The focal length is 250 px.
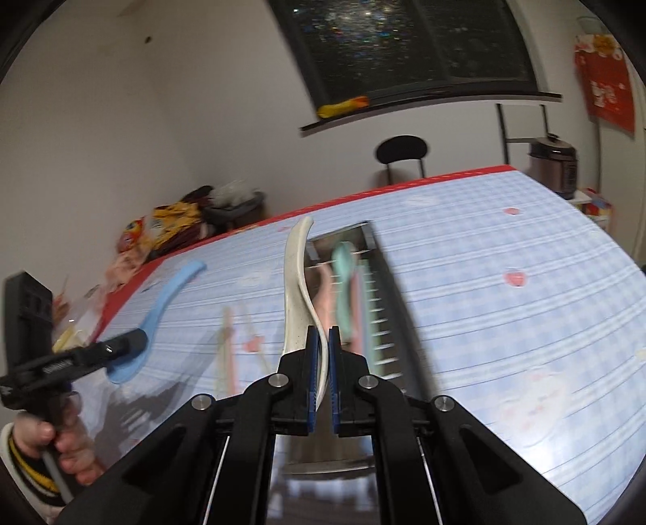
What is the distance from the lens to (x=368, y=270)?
0.302 meters

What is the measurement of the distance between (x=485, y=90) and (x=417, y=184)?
1.006m

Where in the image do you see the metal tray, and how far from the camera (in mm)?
(398, 307), 196 mm

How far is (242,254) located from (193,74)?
129.9cm

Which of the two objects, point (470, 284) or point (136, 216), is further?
point (136, 216)

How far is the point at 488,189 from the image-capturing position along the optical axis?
368 mm

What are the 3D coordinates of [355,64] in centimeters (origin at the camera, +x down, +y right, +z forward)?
(-105.5, 17.7, 95.8)

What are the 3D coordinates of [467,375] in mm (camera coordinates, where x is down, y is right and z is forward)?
(81, 111, 151)

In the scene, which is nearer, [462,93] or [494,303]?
[494,303]

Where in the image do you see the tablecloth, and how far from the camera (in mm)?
[505, 323], 169 mm

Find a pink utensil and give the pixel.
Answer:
(325, 299)

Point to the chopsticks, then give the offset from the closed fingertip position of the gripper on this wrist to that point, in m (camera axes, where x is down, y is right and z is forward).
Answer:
(228, 347), offset (0.059, -0.112, 0.144)

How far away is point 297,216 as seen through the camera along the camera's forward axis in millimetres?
565

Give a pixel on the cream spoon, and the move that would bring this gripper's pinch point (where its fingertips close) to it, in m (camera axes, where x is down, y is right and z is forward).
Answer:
(297,291), offset (-0.023, -0.015, 0.018)

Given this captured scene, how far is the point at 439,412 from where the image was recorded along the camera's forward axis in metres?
0.061

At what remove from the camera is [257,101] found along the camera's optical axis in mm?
1053

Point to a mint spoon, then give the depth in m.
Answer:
[344, 263], 0.307 m

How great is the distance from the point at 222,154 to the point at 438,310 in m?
1.406

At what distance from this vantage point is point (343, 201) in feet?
1.784

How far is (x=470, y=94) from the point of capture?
2.759 feet

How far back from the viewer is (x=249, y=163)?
125.6cm

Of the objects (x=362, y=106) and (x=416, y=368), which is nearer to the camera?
(x=416, y=368)

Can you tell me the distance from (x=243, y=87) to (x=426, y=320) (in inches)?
54.27
